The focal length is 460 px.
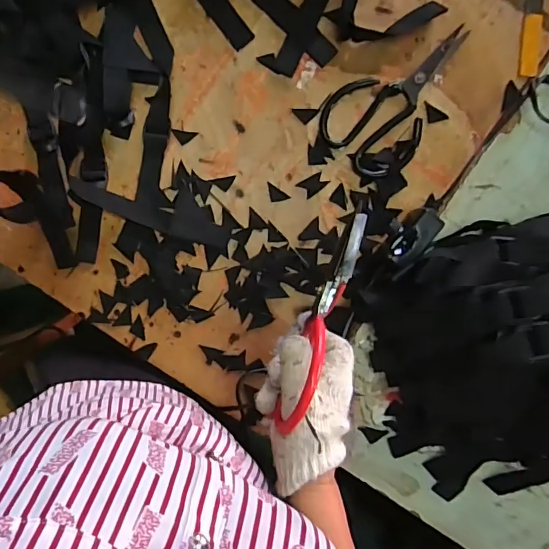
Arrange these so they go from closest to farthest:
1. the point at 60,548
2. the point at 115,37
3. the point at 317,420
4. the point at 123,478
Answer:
the point at 60,548 < the point at 123,478 < the point at 317,420 < the point at 115,37

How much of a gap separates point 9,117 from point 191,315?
12.53 inches

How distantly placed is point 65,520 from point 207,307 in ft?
1.16

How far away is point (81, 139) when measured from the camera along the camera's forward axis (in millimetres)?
509

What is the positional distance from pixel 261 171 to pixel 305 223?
0.262ft

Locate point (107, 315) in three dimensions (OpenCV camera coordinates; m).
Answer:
(-0.204, 0.050, 0.528)

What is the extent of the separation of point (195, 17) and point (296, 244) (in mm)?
280

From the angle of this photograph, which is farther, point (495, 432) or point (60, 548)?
point (495, 432)

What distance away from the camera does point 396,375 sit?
0.52 meters

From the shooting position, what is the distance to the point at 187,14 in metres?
0.51

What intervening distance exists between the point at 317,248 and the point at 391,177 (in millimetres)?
114

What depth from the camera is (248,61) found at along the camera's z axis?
526mm

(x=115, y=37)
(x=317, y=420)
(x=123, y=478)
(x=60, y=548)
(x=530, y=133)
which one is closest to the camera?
(x=60, y=548)

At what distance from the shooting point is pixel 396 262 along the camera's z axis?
51.5cm

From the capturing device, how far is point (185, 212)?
52.8 centimetres

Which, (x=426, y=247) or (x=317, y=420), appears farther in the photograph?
(x=426, y=247)

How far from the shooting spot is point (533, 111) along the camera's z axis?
1.798 ft

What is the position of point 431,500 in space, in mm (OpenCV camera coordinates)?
(182, 273, 578)

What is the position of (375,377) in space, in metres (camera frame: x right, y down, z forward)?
(0.113, 0.123, 0.561)

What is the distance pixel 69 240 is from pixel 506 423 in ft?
1.67

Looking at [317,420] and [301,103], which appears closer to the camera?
[317,420]

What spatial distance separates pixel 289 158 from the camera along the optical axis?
1.775ft

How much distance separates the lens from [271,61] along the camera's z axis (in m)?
0.53
